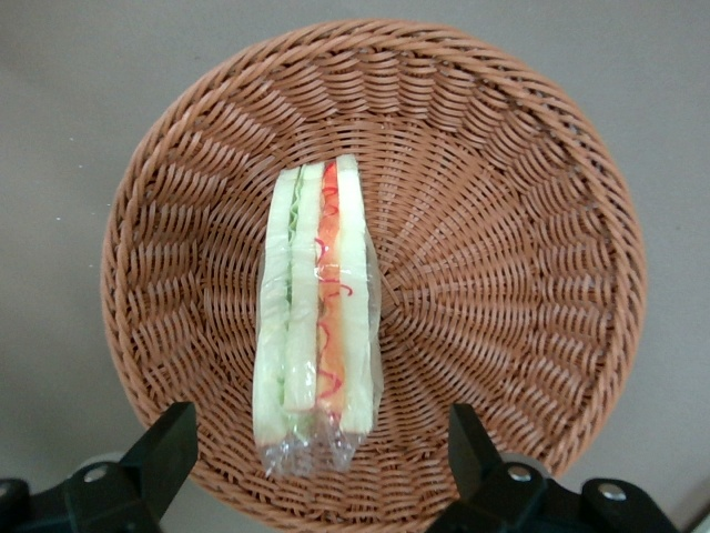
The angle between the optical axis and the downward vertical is 10°.
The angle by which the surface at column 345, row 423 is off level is 14°.
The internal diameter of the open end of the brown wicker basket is 27 centimeters.
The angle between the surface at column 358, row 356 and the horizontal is 43°.
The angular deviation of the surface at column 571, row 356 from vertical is 25°.
